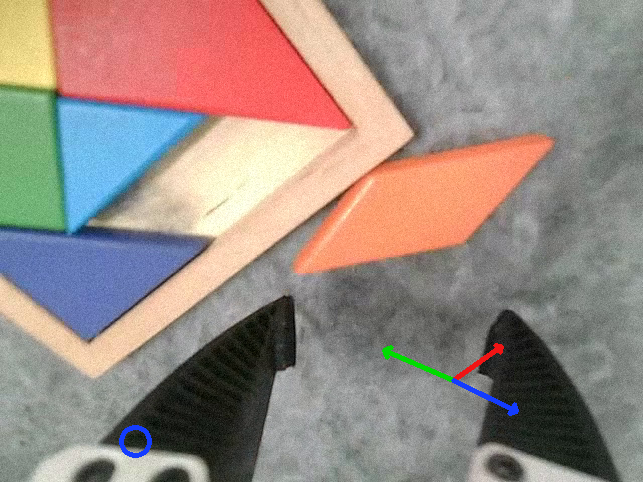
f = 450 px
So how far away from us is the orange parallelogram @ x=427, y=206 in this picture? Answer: 4.9 inches.
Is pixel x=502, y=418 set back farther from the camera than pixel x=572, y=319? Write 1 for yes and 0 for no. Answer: 0
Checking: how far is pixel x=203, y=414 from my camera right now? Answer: 3.4 inches.
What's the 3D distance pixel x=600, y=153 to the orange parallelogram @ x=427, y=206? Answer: 2.1 inches.
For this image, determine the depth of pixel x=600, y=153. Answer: 5.1 inches.
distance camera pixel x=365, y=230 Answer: 4.9 inches.
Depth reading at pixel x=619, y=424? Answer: 6.8 inches.
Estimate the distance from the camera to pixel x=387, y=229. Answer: 4.9 inches.
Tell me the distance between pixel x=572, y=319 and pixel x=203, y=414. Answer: 4.8 inches.
